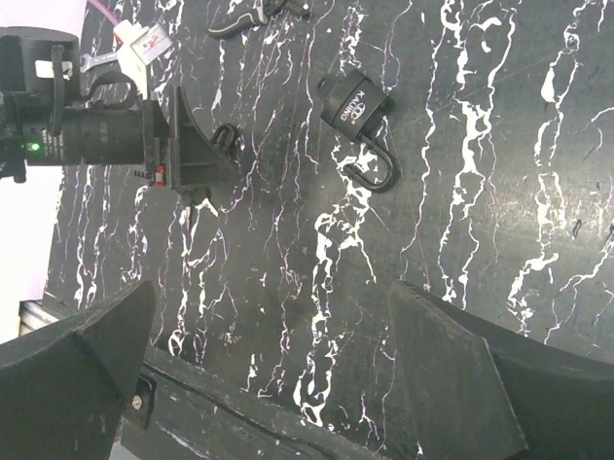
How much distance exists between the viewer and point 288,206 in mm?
471

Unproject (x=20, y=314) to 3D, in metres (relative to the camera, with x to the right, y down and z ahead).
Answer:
(-0.567, 0.168, 0.790)

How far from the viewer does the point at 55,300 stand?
0.730 meters

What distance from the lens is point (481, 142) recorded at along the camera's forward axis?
0.370 meters

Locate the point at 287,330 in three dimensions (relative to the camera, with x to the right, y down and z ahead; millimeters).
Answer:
(-22, 109, 459)

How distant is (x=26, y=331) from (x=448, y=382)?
0.908m

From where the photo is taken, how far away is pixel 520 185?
352mm

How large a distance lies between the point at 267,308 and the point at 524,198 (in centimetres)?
27.7

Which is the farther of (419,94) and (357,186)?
(357,186)

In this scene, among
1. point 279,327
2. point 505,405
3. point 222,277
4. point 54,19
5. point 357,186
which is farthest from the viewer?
point 54,19

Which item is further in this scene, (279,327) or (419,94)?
(279,327)

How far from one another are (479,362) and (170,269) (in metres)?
0.531

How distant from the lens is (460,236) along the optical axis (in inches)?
14.67

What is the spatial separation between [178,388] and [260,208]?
0.268 meters

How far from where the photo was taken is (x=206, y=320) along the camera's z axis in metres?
0.524

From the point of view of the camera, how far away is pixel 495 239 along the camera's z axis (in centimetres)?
35.8

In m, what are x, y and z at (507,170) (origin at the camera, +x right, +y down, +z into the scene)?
(0.164, -0.049, 0.358)

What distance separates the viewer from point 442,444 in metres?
0.105

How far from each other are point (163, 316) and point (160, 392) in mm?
104

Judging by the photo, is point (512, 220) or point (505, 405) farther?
point (512, 220)

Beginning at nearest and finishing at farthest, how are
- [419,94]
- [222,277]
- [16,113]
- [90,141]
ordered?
[16,113] → [90,141] → [419,94] → [222,277]

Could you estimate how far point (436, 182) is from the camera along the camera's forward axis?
15.24 inches

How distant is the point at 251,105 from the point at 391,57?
17.7cm
